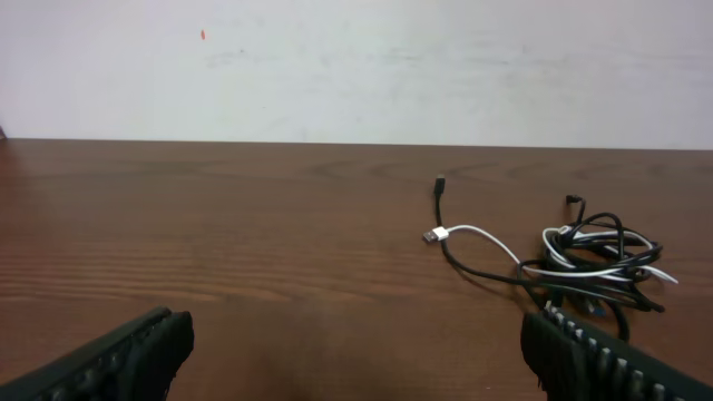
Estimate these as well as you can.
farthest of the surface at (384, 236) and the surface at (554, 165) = surface at (554, 165)
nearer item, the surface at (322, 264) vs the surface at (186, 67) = surface at (322, 264)
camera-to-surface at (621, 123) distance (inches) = 24
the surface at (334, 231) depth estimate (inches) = 16
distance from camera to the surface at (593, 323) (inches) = 12
